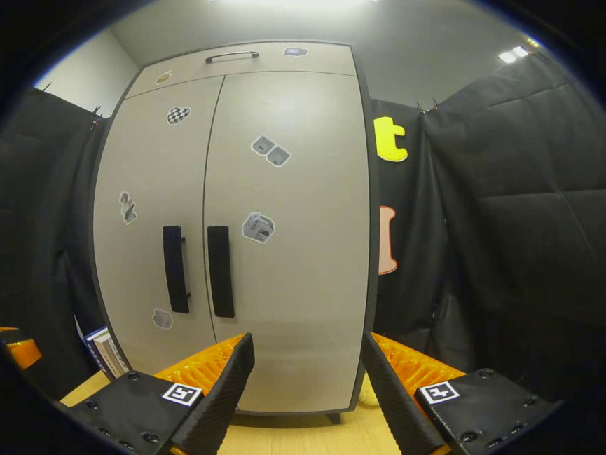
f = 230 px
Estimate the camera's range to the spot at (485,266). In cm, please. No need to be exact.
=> 47 centimetres.
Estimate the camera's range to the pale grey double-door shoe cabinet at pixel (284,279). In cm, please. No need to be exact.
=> 32 centimetres.
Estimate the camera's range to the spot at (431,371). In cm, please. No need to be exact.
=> 8 centimetres.
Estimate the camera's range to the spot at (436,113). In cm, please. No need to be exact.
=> 65 centimetres.
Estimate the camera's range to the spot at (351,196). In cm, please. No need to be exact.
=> 32 centimetres.
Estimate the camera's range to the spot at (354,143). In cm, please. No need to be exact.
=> 33 centimetres.
